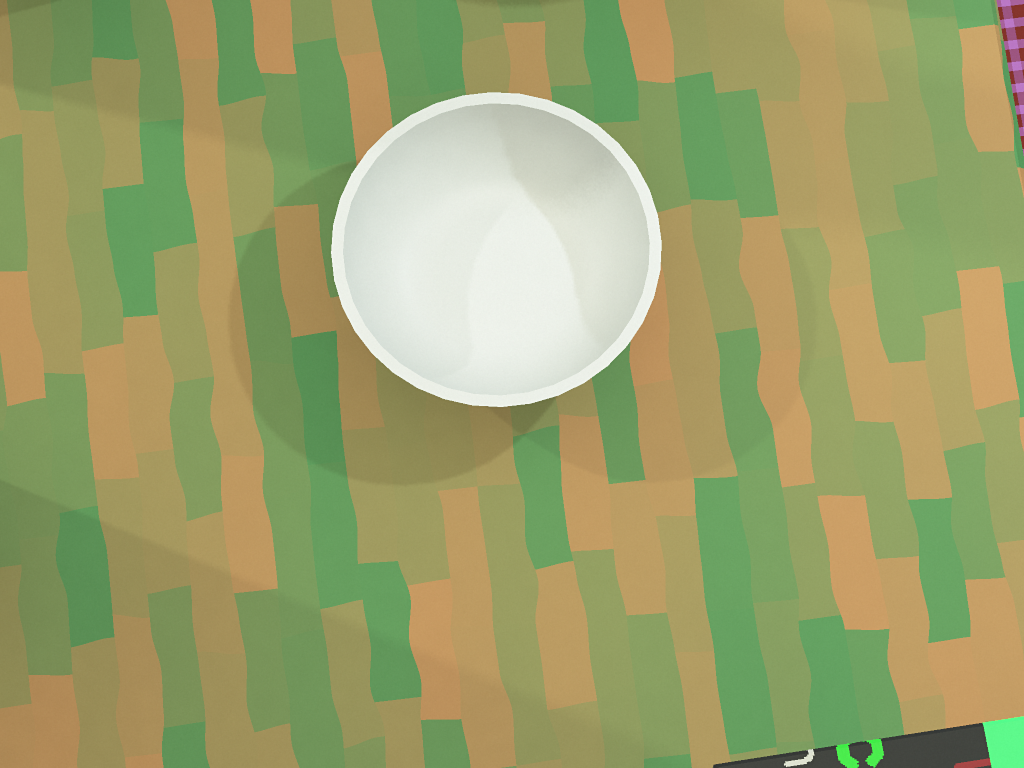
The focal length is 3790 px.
Estimate the distance from the camera to the point at [358, 212]. No need to be exact.

97 centimetres

What depth would a depth sensor at the camera report for the bowl at pixel [496, 249]? No need to be exact.

98 centimetres

Length of the straight line joining the point at [887, 733] and the bowl at pixel [496, 249]? No need to be exact.

16 centimetres

Is distance camera to the point at [375, 228] smaller than 60 centimetres? (Y/N)

N

